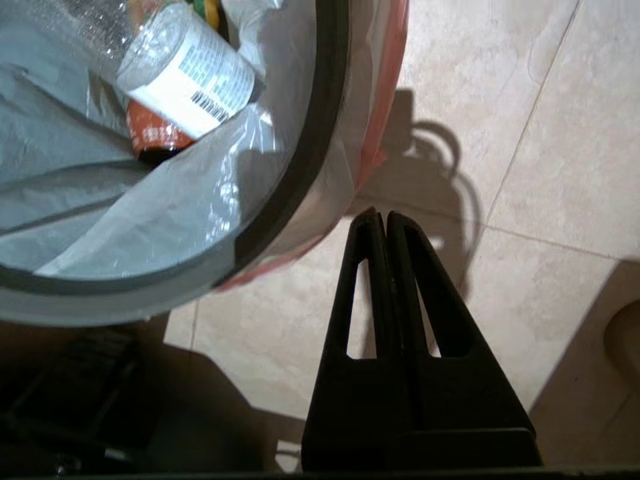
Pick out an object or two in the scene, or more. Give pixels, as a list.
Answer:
- hoop (319,141)

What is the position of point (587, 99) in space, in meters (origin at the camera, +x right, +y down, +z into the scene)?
(0.273, -0.144, 0.417)

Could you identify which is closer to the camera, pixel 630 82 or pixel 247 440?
pixel 630 82

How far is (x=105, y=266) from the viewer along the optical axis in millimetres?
226

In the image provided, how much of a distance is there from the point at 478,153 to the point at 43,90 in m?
0.382

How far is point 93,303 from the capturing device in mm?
219

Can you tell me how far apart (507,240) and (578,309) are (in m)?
0.145

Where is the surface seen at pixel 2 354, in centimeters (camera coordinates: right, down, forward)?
(-40.8, 14.8, 58.4)

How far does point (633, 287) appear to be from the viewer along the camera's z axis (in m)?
0.506

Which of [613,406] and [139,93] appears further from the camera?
[613,406]

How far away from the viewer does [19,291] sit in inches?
8.55

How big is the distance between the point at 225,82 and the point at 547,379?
561 millimetres

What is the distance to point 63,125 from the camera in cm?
29.0

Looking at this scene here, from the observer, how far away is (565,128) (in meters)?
0.431

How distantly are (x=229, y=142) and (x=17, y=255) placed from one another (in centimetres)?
12.1

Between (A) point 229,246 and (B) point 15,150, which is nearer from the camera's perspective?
(A) point 229,246

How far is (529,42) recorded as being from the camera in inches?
15.65

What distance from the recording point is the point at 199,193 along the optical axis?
0.222 m
